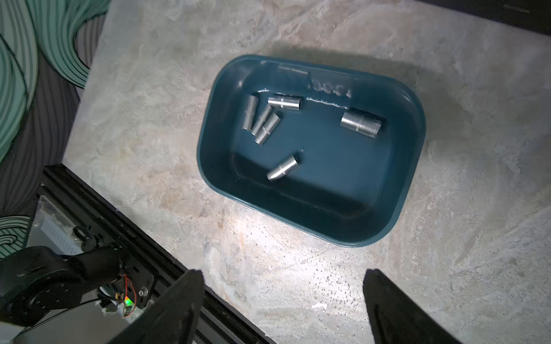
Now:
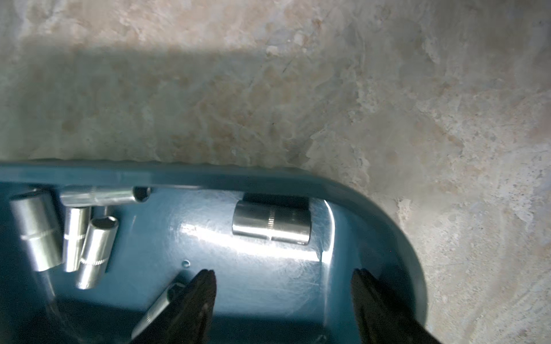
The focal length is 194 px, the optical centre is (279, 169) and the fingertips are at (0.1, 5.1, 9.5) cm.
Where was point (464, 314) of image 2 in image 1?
[465, 230]
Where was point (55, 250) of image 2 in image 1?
[251, 124]
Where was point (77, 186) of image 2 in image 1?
[278, 94]
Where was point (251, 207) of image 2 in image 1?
[353, 112]
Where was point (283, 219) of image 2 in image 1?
[367, 120]
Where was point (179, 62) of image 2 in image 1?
[334, 56]
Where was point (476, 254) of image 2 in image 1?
[477, 187]
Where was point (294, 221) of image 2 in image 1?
[373, 122]
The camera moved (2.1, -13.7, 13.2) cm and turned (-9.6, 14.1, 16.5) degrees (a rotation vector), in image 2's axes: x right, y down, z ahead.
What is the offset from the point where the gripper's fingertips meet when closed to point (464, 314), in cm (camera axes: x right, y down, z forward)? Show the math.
Match in image 1: (465, 230)
Lens distortion: small
With the camera's turn undone = (465, 230) rotated by (9.6, -14.1, -16.5) degrees = (391, 150)
Parallax in y = 150 - 314 = -164 px
Pixels from centre = 150 - 169 = -19 px
Depth = (focal length * move down - pixels from centre * move ahead) / parallax = (194 * (-13.7) - (-19) * 13.2) / (-164) = (-2657.8 - (-250.8)) / (-164) = -2407 / (-164) = 14.7 cm
Right of the camera ~ 14.0 cm
Down from the camera ~ 10.3 cm
From the fingertips = (right, down, depth) - fingertips = (14.0, 10.3, 14.7) - (0.1, 5.1, 9.5) = (13.9, 5.2, 5.2) cm
Between the fingers? no
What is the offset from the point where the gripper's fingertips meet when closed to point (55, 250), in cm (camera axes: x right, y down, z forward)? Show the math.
Match in image 1: (251, 124)
Lens distortion: small
With the camera's turn undone = (251, 124) rotated by (9.6, -14.1, -16.5) degrees = (178, 102)
Parallax in y = 102 - 250 = -148 px
Pixels from centre = 102 - 169 = -67 px
Depth = (focal length * move down - pixels from centre * move ahead) / parallax = (194 * (-13.7) - (-67) * 13.2) / (-148) = (-2657.8 - (-884.4)) / (-148) = -1773.4 / (-148) = 12.0 cm
Right of the camera ~ -13.9 cm
Down from the camera ~ 4.7 cm
From the fingertips = (right, down, depth) - fingertips = (-13.9, 4.7, 12.0) - (0.1, 5.1, 9.5) = (-14.0, -0.4, 2.5) cm
Between the fingers? no
